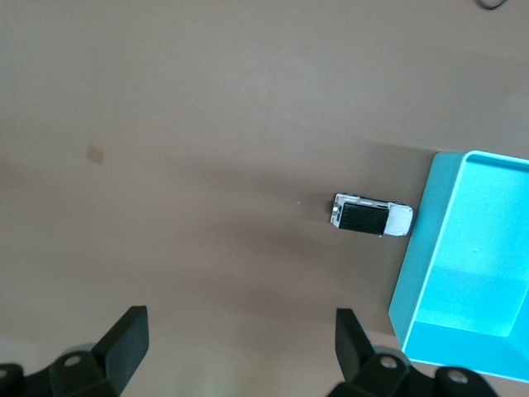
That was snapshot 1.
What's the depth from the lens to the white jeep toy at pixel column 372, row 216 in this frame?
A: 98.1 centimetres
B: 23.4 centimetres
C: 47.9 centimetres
C
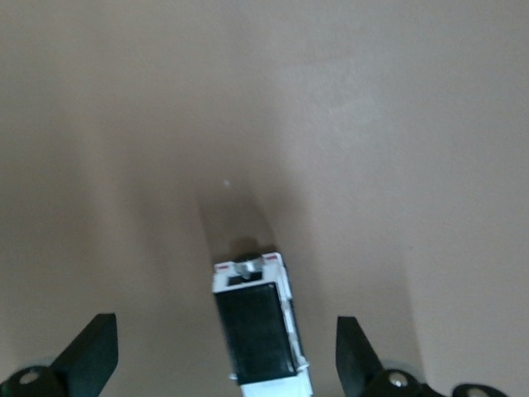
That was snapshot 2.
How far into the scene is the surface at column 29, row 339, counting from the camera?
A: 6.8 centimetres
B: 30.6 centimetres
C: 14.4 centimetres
B
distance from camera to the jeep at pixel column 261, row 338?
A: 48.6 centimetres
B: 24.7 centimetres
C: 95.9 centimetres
B
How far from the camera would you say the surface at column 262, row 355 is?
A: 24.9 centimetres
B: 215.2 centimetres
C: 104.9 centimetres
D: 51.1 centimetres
A
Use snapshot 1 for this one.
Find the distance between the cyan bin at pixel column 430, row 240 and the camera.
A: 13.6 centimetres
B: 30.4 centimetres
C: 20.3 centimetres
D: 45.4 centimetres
D
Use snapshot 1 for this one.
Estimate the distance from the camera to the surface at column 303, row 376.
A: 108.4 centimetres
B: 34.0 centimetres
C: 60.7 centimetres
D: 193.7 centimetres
C
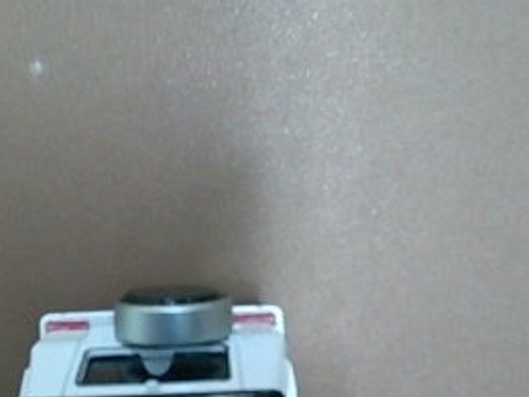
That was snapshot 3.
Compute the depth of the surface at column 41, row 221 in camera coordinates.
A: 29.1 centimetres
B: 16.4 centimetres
B
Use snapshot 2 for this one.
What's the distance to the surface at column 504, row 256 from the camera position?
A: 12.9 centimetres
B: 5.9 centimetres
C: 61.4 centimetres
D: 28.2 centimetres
D
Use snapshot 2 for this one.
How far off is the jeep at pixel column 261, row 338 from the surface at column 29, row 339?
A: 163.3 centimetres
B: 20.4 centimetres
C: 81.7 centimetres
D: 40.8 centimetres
B
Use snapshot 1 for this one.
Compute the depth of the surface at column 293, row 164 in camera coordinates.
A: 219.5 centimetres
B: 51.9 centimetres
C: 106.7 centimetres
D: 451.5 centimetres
B
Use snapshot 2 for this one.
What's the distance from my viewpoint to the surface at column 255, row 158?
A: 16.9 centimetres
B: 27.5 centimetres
B
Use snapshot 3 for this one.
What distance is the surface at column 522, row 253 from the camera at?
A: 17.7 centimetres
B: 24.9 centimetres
A
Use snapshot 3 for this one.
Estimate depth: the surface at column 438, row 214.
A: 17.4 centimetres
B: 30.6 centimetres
A
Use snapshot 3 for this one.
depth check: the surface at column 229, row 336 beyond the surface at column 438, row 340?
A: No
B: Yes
A
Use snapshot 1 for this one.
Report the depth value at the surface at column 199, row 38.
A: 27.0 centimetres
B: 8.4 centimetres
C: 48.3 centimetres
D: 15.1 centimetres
C
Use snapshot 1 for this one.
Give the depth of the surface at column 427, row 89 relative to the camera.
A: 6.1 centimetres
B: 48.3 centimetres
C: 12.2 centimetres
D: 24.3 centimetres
B
